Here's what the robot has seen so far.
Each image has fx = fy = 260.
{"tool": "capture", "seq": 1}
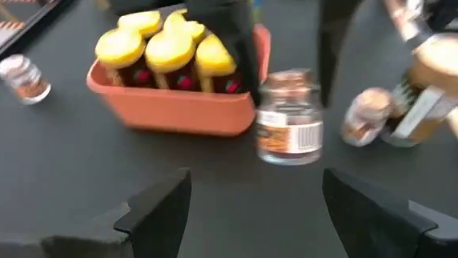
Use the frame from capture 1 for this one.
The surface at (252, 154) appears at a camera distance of 316 mm.
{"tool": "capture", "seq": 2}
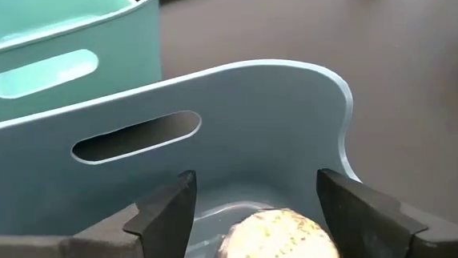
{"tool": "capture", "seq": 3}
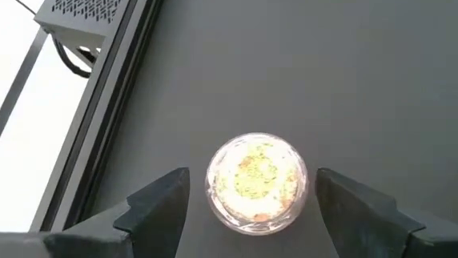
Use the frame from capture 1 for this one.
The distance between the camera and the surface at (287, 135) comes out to 161 mm.
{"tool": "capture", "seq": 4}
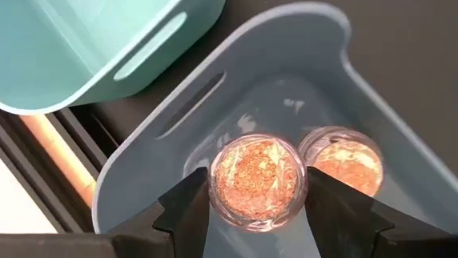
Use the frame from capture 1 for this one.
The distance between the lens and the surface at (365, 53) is 434 mm.
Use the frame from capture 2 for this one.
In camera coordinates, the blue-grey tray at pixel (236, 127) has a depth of 121 mm.
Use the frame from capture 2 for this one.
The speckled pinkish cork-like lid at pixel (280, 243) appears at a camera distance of 70 mm.
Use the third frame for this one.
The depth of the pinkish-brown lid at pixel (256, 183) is 95 mm.
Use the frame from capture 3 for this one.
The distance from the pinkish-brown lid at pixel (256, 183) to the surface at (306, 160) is 59 mm.
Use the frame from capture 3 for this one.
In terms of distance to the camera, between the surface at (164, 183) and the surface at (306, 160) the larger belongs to the surface at (306, 160).
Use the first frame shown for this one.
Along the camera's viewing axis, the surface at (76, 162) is 319 mm out.
